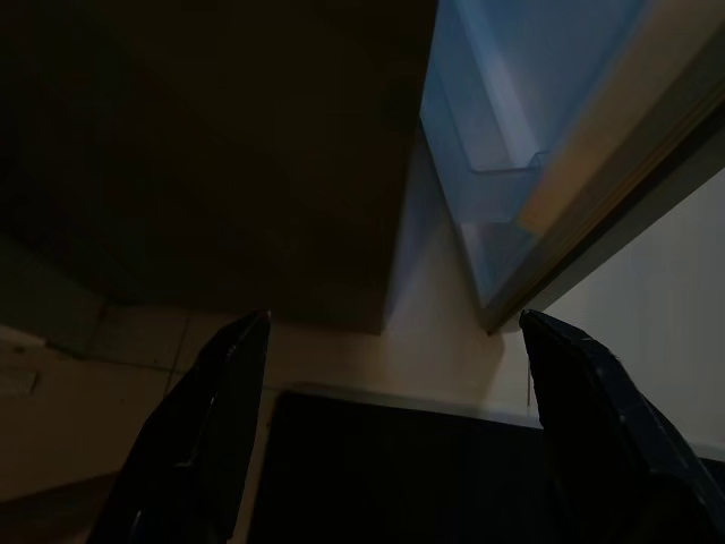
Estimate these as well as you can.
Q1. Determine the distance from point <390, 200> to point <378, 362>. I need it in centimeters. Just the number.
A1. 48.4

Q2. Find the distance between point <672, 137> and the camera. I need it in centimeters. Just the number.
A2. 25.8

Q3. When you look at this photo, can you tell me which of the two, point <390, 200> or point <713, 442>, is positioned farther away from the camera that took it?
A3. point <713, 442>

